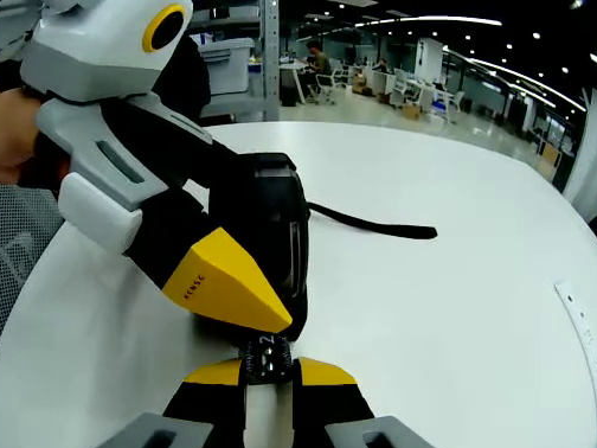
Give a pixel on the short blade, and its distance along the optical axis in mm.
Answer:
[268,353], 108 mm

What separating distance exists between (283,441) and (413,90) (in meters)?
4.59

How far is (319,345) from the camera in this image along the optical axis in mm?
136

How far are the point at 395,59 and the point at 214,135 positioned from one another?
5902 mm

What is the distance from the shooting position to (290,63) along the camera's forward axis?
3225mm

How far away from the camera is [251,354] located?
10.7 cm

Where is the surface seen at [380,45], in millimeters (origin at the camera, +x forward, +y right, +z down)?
(4357, 1948, -3973)

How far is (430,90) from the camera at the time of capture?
3352 millimetres

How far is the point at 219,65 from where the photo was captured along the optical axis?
82.3 centimetres

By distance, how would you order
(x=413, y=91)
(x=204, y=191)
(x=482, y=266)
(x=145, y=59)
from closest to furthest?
(x=145, y=59), (x=482, y=266), (x=204, y=191), (x=413, y=91)

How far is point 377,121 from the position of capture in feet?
10.23

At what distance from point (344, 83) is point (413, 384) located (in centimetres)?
532.8

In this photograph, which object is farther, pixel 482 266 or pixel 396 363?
pixel 482 266

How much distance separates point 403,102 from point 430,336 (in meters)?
4.47

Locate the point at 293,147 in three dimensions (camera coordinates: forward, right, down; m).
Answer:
(0.373, -0.007, -0.117)

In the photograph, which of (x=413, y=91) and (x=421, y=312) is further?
(x=413, y=91)

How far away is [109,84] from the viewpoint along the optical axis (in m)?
0.08

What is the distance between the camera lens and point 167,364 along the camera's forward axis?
114 mm
